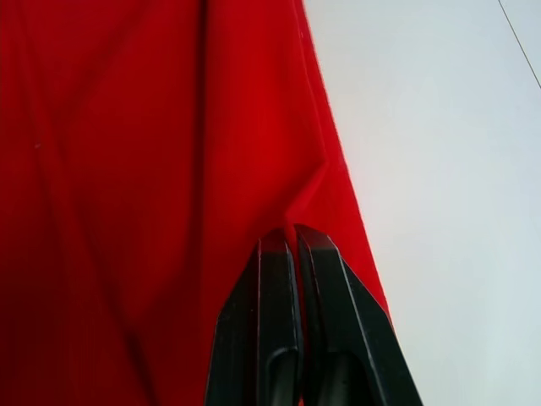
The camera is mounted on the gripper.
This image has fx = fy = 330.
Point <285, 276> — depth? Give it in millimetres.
68 mm
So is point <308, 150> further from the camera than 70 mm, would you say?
yes
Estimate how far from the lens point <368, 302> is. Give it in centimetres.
6.4 cm
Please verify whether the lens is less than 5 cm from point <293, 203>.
no
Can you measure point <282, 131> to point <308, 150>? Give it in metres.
0.011 m
